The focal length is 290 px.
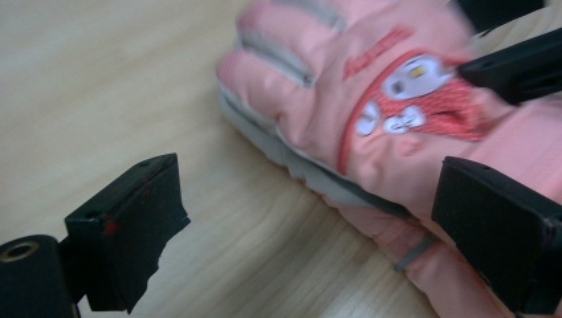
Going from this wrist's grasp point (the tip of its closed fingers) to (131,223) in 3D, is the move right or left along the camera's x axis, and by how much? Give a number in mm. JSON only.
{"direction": "left", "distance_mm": 46}

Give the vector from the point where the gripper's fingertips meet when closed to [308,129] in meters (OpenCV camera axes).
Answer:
(0.002, -0.020, 0.009)

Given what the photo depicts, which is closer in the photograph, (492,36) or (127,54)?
(127,54)

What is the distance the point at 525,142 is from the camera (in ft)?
0.299

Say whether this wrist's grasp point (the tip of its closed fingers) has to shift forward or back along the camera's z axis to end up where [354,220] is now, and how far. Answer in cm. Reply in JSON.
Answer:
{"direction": "forward", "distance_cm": 4.2}

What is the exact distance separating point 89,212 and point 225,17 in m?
0.219

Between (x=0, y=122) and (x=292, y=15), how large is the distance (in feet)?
0.637

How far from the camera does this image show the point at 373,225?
0.493 feet

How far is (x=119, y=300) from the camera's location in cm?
6.5

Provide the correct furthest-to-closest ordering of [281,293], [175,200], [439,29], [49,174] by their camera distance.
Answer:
[49,174] → [281,293] → [439,29] → [175,200]

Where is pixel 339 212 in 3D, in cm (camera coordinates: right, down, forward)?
(3.3, 3.0, 16.2)

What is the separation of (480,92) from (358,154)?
5.6 cm

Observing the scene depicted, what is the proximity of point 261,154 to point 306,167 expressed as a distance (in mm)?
40

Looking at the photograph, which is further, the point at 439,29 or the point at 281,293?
the point at 281,293

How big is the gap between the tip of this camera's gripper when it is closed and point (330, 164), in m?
0.015

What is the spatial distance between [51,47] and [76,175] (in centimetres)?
11.6

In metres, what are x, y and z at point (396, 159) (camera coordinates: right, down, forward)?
(0.044, 0.000, 0.110)

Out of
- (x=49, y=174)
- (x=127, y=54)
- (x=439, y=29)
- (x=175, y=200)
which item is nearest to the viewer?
(x=175, y=200)

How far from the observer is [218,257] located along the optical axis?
5.98 inches

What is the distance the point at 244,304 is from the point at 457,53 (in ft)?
0.500

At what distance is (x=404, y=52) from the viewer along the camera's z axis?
0.113 metres

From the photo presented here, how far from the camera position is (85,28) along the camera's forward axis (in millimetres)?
225

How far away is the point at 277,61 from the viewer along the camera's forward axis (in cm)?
13.4

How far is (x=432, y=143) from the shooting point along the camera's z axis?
100 mm

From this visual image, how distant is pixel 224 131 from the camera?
0.188 meters

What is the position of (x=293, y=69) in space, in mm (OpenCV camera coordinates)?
(6, -40, 129)

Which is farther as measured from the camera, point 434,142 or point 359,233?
point 359,233
